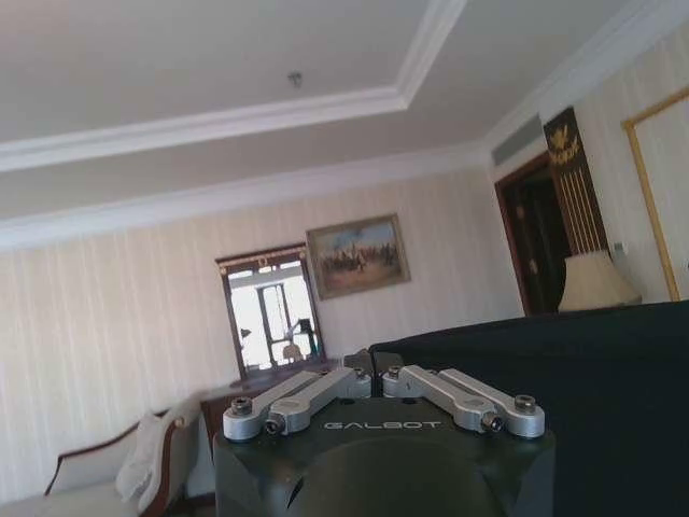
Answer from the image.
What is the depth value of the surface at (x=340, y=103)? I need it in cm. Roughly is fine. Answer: ~273 centimetres
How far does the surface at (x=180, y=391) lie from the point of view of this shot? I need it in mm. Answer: ~3398 millimetres
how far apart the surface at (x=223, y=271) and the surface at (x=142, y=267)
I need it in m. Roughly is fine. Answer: ~0.66 metres
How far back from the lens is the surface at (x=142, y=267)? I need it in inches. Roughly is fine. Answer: ~136 inches
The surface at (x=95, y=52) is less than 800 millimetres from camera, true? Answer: Nope
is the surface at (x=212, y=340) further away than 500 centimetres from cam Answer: Nope
